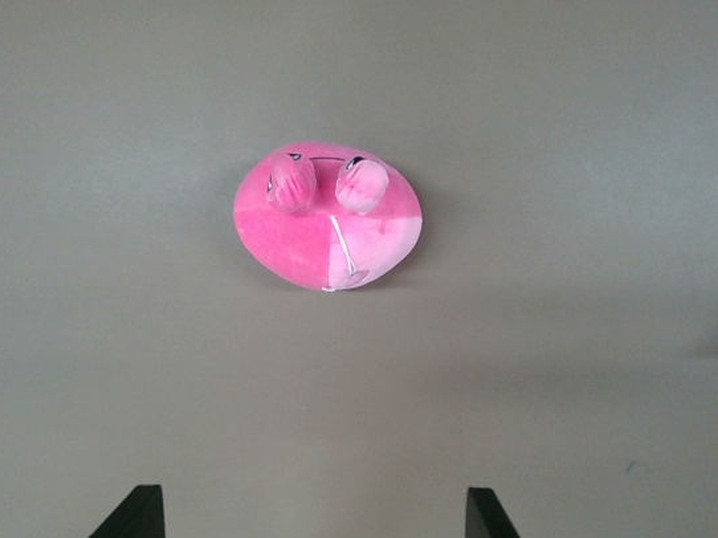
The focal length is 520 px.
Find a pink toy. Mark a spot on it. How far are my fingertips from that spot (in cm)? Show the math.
Where the fingertips would meet: at (315, 517), depth ≈ 16.4 cm
Pink toy: at (326, 215), depth ≈ 45.9 cm
Ahead = object depth - fingertip depth = 45.9 - 16.4 = 29.5 cm
Right of the fingertips ≈ -0.8 cm
Down from the fingertips ≈ -15.9 cm
Distance = sqrt(ahead^2 + right^2 + down^2) = sqrt(29.5^2 + (-0.8)^2 + (-15.9)^2) = 33.5 cm
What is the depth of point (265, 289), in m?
0.625
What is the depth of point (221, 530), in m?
0.689
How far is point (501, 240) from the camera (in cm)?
59.7
